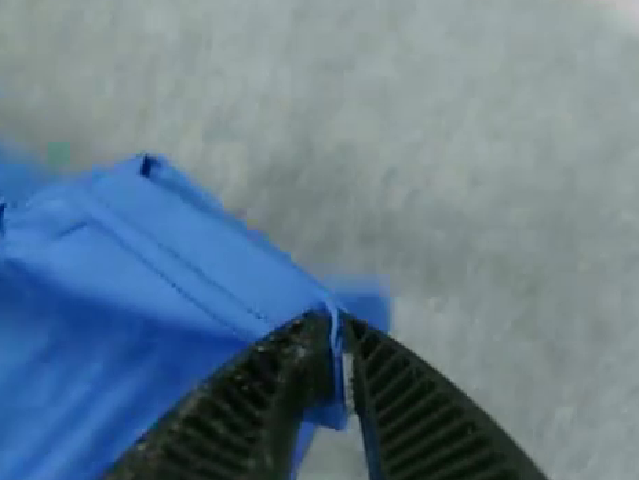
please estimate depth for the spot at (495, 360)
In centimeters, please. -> About 31.7 centimeters.
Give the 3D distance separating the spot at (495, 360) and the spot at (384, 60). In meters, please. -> Roughly 0.165 meters in a straight line.
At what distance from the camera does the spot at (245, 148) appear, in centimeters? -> Looks like 29.9 centimeters.
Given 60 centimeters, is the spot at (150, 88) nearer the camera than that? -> Yes
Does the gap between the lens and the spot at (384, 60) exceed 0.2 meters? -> Yes
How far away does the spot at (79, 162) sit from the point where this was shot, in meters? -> Depth: 0.281 meters.
